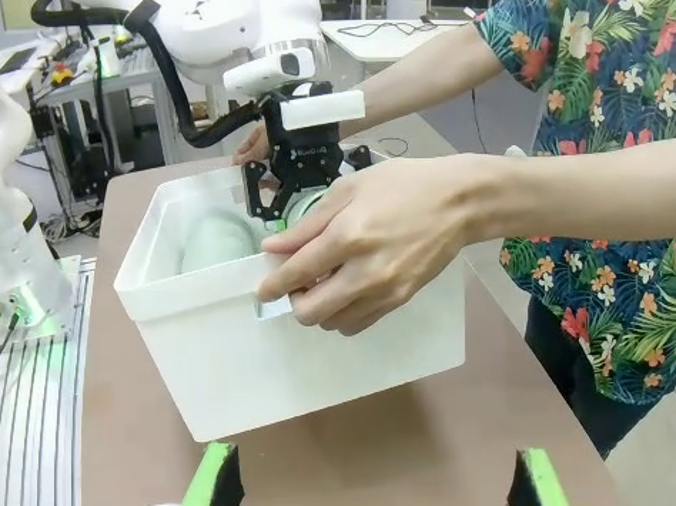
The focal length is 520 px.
In this photo, of the spot at pixel (x=80, y=194) and the spot at pixel (x=668, y=345), the more distant one is the spot at pixel (x=80, y=194).
Between the spot at pixel (x=458, y=295) and the spot at pixel (x=608, y=183), the one that comes first in depth is the spot at pixel (x=608, y=183).
The spot at pixel (x=32, y=335) and the spot at pixel (x=169, y=432) differ in depth, and the closer of them is the spot at pixel (x=169, y=432).
Between the spot at pixel (x=668, y=345) and the spot at pixel (x=458, y=295), the distance is 14.5 inches.
The spot at pixel (x=608, y=183) lies at a distance from the spot at pixel (x=4, y=475) of about 34.5 inches.
The z-distance from the camera to the spot at pixel (x=4, y=475) is 25.1 inches.
